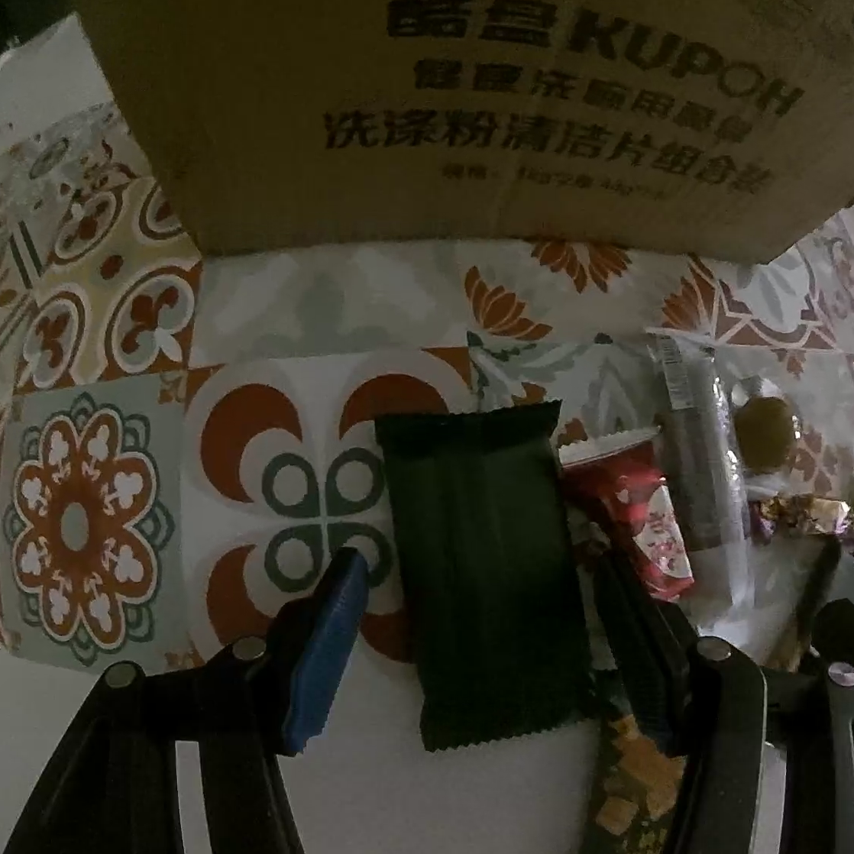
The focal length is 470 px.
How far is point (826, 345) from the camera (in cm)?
17.2
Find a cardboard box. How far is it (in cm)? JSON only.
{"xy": [487, 73], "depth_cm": 8.1}
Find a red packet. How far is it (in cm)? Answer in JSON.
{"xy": [648, 524], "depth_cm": 11.9}
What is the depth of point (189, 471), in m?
0.12
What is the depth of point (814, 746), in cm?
5.1
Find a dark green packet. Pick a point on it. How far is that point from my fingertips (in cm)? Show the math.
Where the fingertips would meet: at (479, 561), depth ≈ 13.1 cm
Dark green packet: at (487, 570), depth ≈ 11.9 cm
Ahead = object depth - fingertip depth = 11.9 - 13.1 = -1.2 cm
Right of the fingertips ≈ 0.2 cm
Down from the fingertips ≈ -0.1 cm
Distance = √(ahead² + right² + down²) = √((-1.2)² + 0.2² + (-0.1)²) = 1.2 cm
